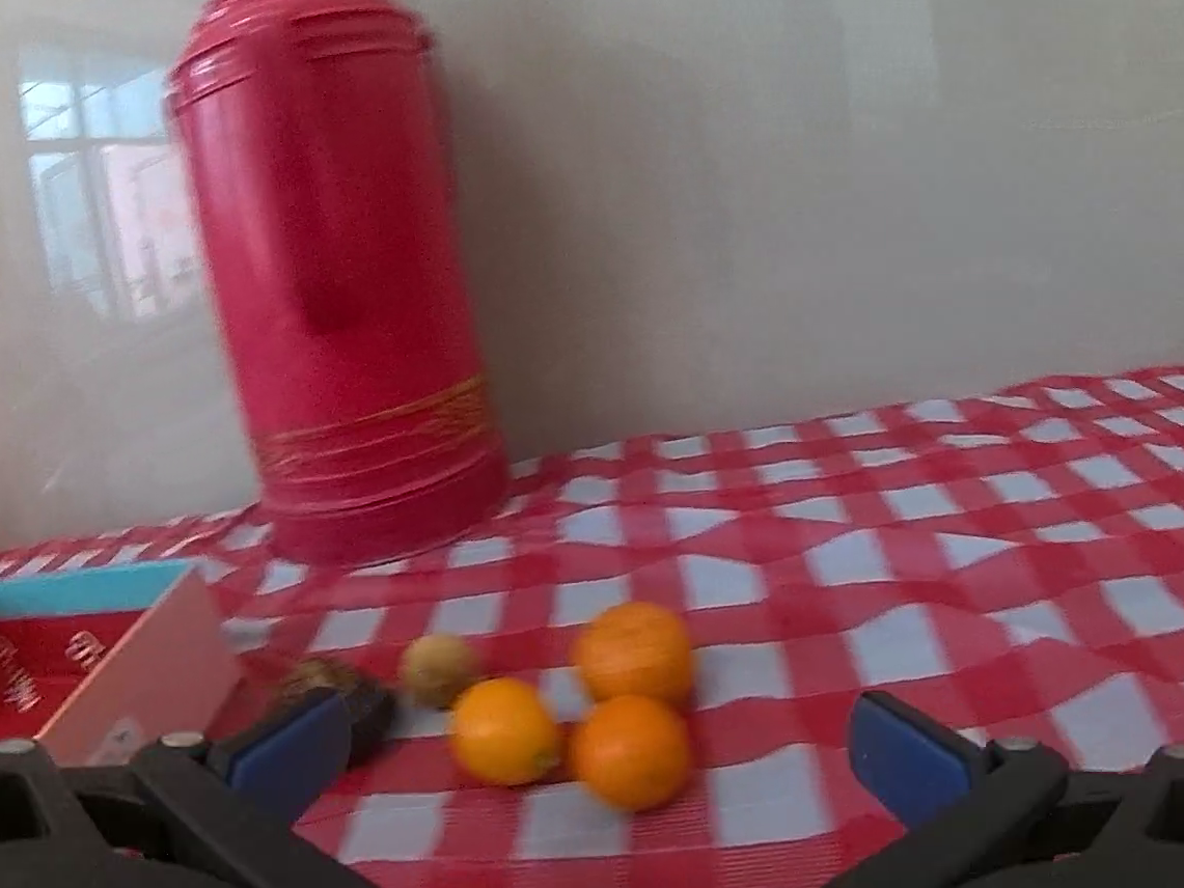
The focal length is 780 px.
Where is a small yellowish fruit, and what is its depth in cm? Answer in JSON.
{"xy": [440, 668], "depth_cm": 26.3}
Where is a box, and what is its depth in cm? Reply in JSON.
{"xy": [139, 661], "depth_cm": 23.2}
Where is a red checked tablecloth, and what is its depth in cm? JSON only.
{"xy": [1037, 557], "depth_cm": 27.6}
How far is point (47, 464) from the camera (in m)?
0.546
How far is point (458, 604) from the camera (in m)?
0.340
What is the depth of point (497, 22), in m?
0.424
